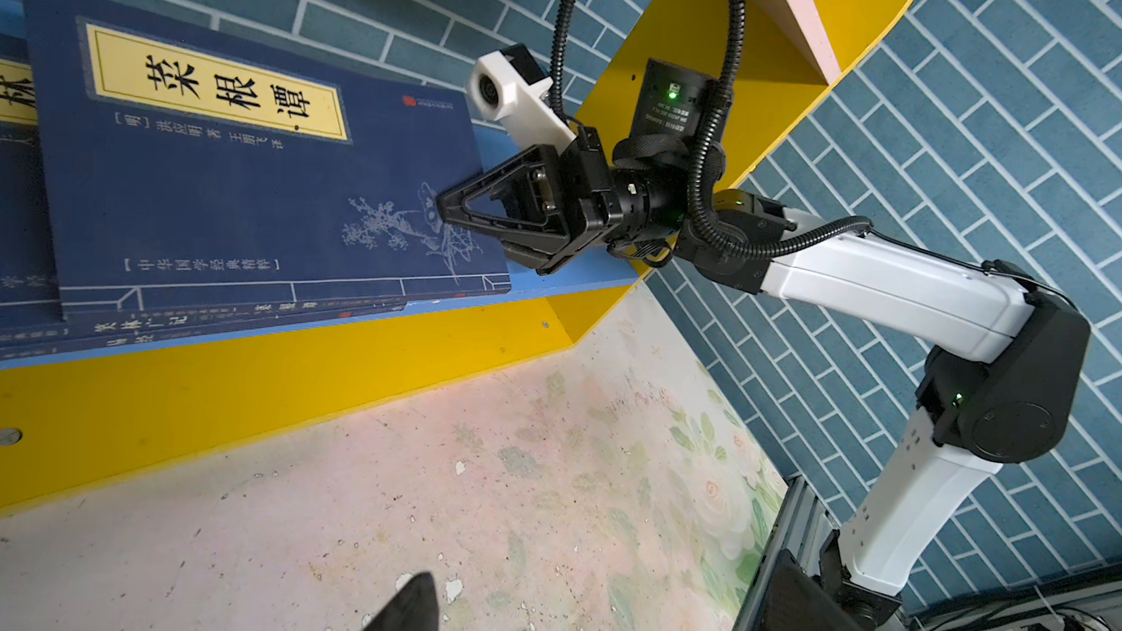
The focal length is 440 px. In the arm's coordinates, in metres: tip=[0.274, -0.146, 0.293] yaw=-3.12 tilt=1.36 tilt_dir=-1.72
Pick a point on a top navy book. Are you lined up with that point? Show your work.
Top navy book: pixel (248, 170)
Spot straight below the gripper: below the picture
Offset right in the picture ≈ -0.139 m
Offset up in the picture ≈ 0.174 m
Picture right, in the arm's axes = (cos(yaw), sin(yaw)) = (cos(-3.12), sin(-3.12)) = (-1.000, -0.022)
Picture up, in the arm's axes = (-sin(yaw), cos(yaw)) = (0.022, -1.000)
Move = offset right × picture right + offset up × picture up = -0.139 × (-1.000, -0.022) + 0.174 × (0.022, -1.000) = (0.143, -0.171) m
New position = tip + move = (0.274, -0.146) + (0.143, -0.171) = (0.417, -0.317) m
Length of the move = √(0.143² + (-0.171)²) = 0.223 m
Lined up (within 0.02 m)? 0.223 ≥ 0.02, so no
